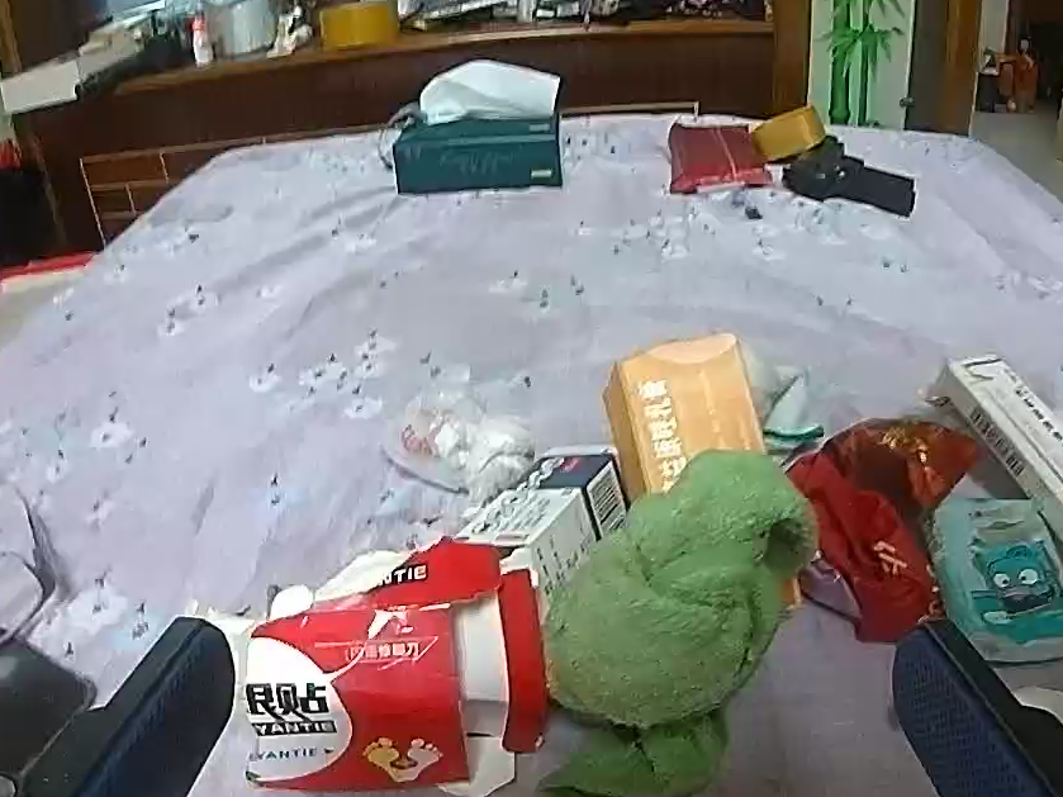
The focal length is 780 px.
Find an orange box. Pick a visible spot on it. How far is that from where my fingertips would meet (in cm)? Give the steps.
Where the fingertips would meet: at (564, 600), depth ~ 13.1 cm
Orange box: at (684, 411), depth ~ 28.7 cm
Forward = object depth - fingertip depth = 28.7 - 13.1 = 15.6 cm
Right of the fingertips ~ 4.4 cm
Down from the fingertips ~ -3.0 cm
Total distance = sqrt(forward**2 + right**2 + down**2) = sqrt(15.6**2 + 4.4**2 + (-3.0)**2) = 16.5 cm
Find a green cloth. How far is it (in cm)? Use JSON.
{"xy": [678, 607], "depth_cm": 19.6}
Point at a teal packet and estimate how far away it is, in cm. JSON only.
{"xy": [1007, 582], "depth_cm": 25.3}
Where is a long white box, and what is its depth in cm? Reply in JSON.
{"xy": [1033, 455], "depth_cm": 29.4}
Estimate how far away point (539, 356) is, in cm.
43.8
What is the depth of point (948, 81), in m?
0.95
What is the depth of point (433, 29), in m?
0.95
